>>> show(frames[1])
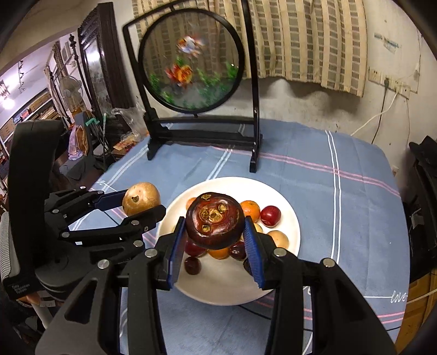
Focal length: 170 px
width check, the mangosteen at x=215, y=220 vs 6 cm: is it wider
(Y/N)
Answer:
N.
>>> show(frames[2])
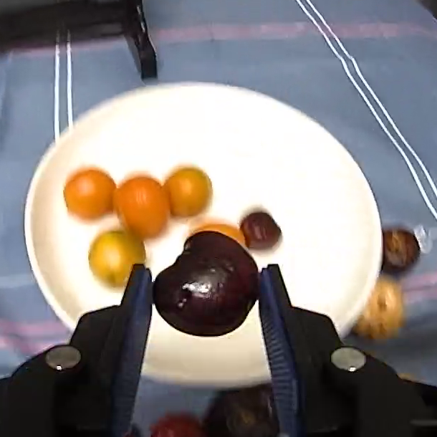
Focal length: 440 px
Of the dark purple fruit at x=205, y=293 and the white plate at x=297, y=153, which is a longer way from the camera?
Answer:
The more distant is the white plate.
